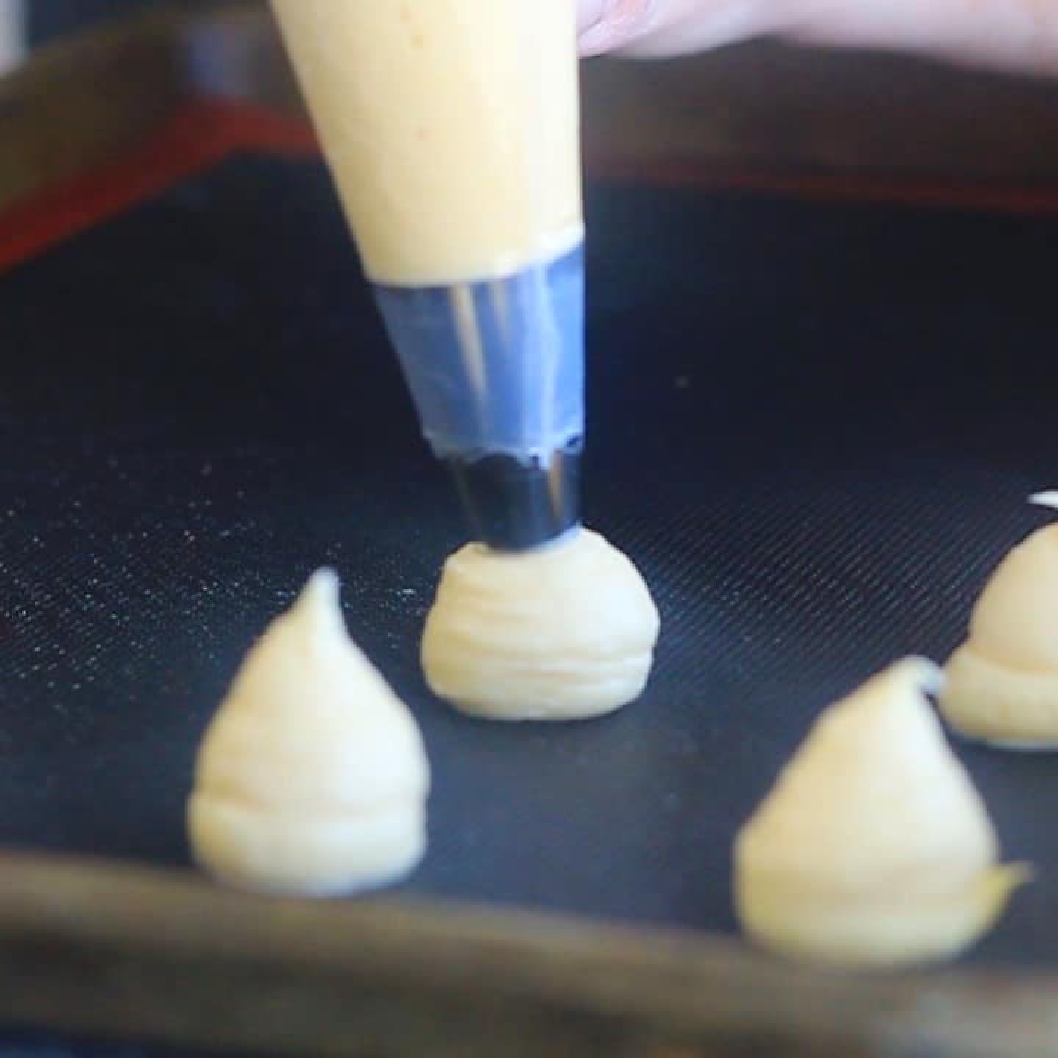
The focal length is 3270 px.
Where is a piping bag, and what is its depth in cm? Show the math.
Location: (466, 229)
Opposite edges: (413, 0), (541, 542)
Size in the image = √((541 − 413)² + (542 − 0)²) = 557 px
Physical size ≈ 8.6 cm
Distance from the camera = focal length × physical size / size in the image = 3270 × 8.6 / 557 = 50.5 cm
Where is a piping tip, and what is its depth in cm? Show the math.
Location: (501, 394)
Opposite edges: (481, 282), (531, 547)
Size in the image = √((531 − 481)² + (547 − 282)²) = 270 px
Physical size ≈ 4.3 cm
Distance from the camera = focal length × physical size / size in the image = 3270 × 4.3 / 270 = 52.1 cm
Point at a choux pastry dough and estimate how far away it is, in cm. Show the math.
Location: (309, 763)
Opposite edges: (306, 892), (318, 572)
Size in the image = √((318 − 306)² + (892 − 572)²) = 320 px
Physical size ≈ 4.6 cm
Distance from the camera = focal length × physical size / size in the image = 3270 × 4.6 / 320 = 47.0 cm
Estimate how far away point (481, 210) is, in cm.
50.1
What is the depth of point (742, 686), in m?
0.541
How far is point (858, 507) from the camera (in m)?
0.615
